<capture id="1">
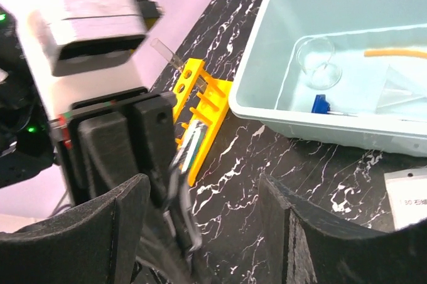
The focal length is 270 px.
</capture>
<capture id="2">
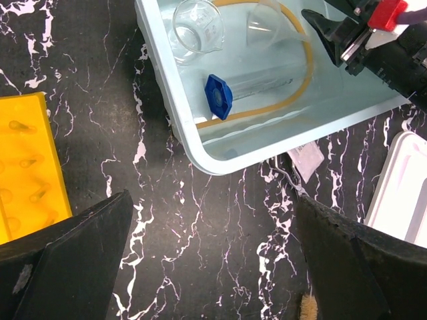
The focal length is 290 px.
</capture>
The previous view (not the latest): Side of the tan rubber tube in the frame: right.
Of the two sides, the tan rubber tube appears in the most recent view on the right.
